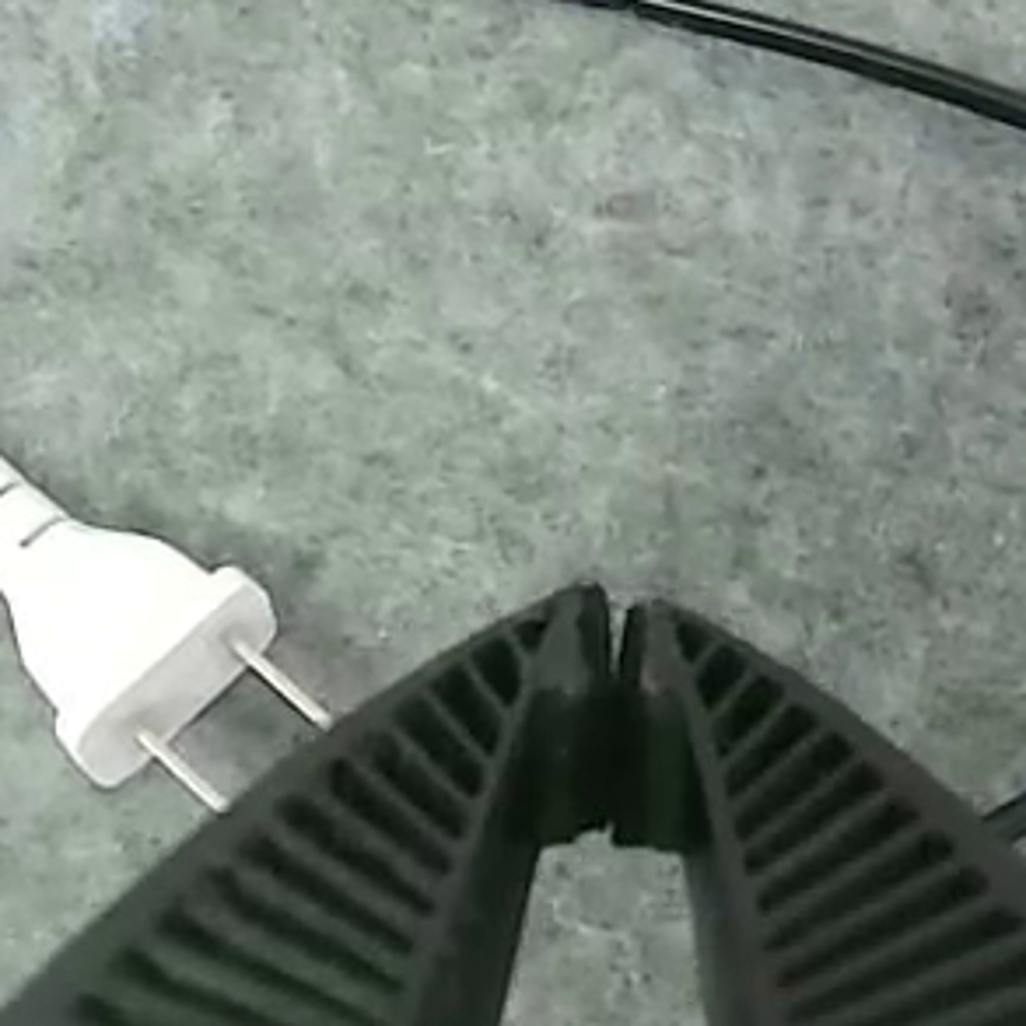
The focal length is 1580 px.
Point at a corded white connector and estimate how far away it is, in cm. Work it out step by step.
Pixel: (138, 639)
Opposite edges: (25, 669), (198, 568)
Size in pixels = √((198 - 25)² + (669 - 568)²) = 200 px
Actual size ≈ 2.0 cm
Depth = focal length · actual size / size in pixels = 1580 · 2.0 / 200 = 15.8 cm
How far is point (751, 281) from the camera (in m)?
0.20
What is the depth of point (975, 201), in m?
0.20
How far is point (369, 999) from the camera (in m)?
0.09
